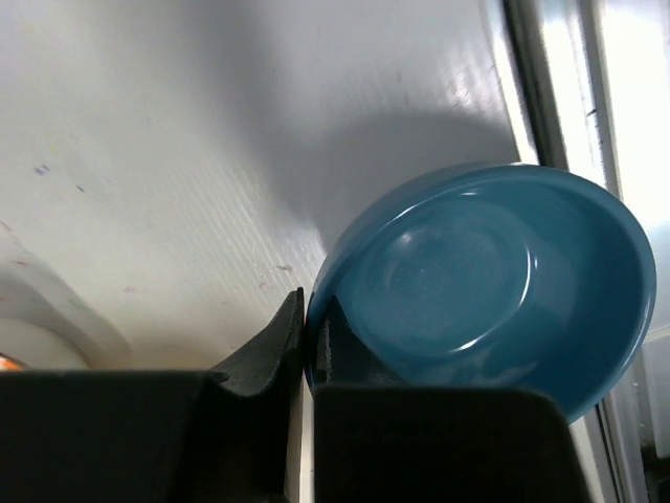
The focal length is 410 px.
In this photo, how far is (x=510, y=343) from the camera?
17.1cm

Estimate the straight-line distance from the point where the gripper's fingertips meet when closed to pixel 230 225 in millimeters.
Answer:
56

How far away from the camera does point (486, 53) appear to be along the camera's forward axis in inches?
5.63

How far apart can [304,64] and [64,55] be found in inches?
3.40

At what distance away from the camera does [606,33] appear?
0.450 feet

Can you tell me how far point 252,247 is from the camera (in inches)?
7.16

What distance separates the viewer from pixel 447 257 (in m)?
0.160

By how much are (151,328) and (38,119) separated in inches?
4.10

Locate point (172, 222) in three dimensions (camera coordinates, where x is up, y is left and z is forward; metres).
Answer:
(0.014, 0.070, 0.177)

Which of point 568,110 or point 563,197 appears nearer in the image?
point 563,197

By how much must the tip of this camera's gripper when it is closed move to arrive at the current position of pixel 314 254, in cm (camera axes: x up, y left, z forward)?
(1.8, 0.2, 3.3)

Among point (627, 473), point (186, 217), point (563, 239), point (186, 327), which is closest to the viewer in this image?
point (563, 239)

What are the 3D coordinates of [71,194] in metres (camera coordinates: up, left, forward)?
(0.025, 0.111, 0.172)

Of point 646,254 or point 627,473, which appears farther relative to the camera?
point 627,473

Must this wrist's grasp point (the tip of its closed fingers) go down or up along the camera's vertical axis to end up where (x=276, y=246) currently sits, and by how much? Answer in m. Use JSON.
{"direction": "up", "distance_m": 0.021}

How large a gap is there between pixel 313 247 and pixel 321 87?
6.6 cm

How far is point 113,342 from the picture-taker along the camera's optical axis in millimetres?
210

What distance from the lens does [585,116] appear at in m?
0.150

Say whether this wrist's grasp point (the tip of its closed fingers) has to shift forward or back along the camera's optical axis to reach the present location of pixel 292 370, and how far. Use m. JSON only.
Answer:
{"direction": "back", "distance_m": 0.070}

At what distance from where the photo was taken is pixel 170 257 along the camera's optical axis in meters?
0.185

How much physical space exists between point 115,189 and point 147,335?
0.079 meters

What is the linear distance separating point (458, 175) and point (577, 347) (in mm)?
97

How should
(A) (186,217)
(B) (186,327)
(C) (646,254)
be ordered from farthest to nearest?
(B) (186,327)
(A) (186,217)
(C) (646,254)

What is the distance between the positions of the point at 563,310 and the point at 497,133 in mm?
74

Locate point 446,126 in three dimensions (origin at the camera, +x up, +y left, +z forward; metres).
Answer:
(0.049, -0.043, 0.155)

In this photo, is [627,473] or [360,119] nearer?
[360,119]

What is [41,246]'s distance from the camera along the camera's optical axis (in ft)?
0.604
